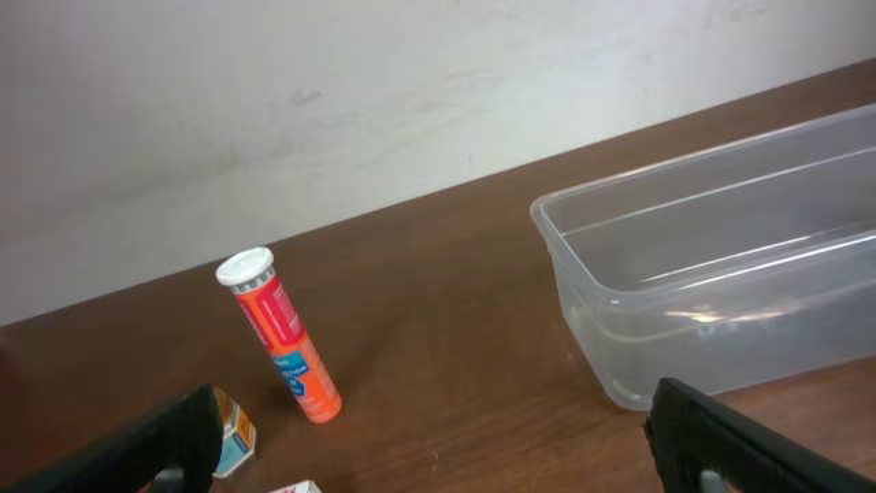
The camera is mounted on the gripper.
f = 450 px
Is the white cap seen at 251,262 positioned less than 100 millimetres from the arm's fingertips? (Y/N)
=> N
how far till the fingertips are even with the container seen at 713,245
Reply in plain English.
=> 244 millimetres forward.
Measure the sideways offset of the container seen at 713,245 from the jaws. Reply in plain English.
=> Something like 217 millimetres to the right.
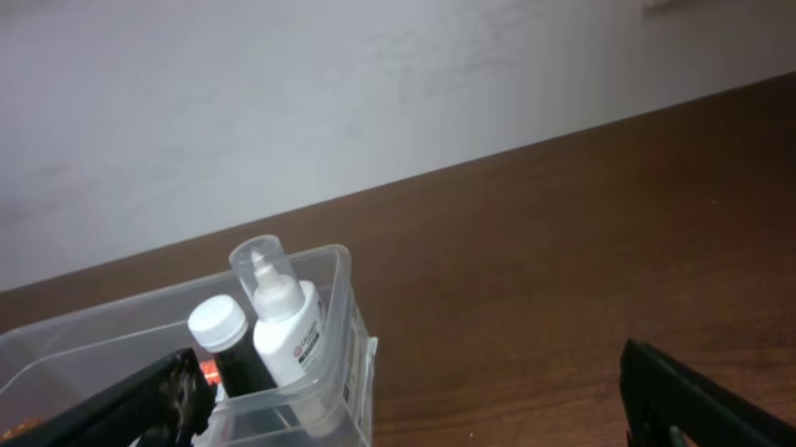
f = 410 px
Is the container seen at 70,354 positioned less than 770 millimetres from the arm's fingertips? (Y/N)
=> Y
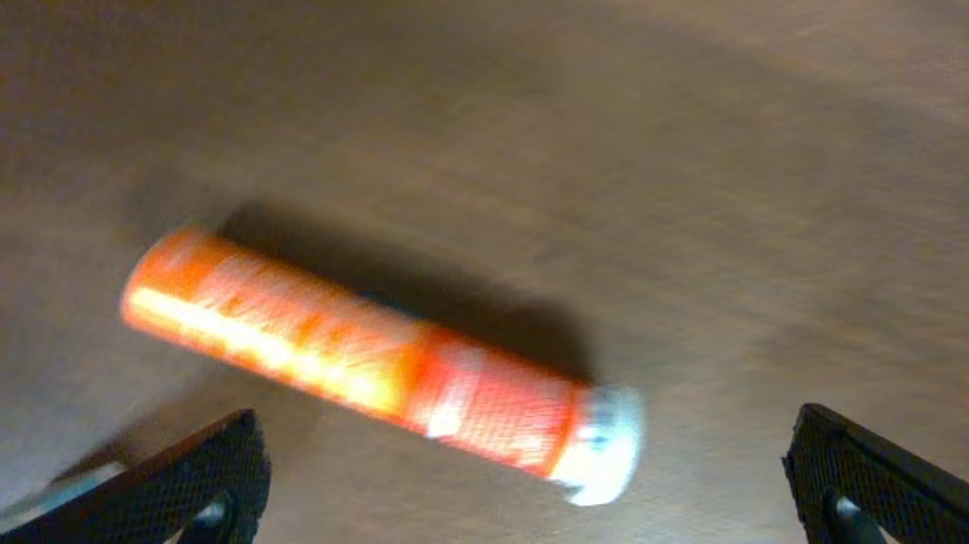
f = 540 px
Is the white cap positioned less than 30 millimetres from the arm's fingertips? (Y/N)
=> N
